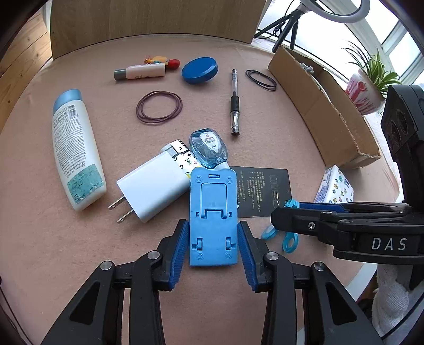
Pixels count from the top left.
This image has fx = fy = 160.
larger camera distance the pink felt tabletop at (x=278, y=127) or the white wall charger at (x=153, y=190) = The pink felt tabletop
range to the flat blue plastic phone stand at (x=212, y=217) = 11.9 cm
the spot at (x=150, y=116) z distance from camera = 16.1 cm
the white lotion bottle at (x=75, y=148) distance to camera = 10.1 cm
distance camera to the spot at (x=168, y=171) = 11.9 cm
